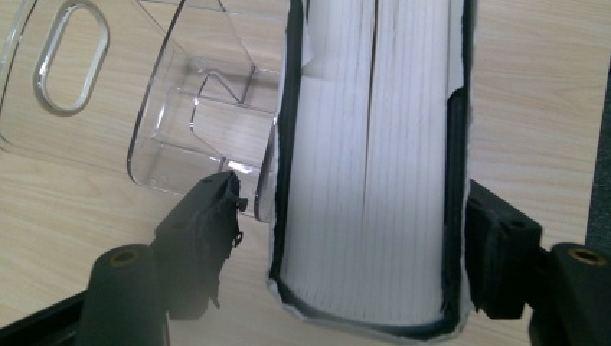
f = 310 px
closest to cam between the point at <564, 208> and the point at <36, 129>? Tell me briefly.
Should be the point at <564, 208>.
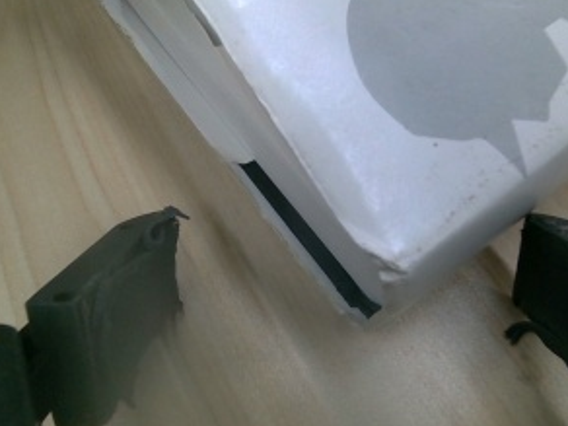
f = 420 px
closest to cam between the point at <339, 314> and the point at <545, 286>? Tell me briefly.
Should be the point at <545, 286>.
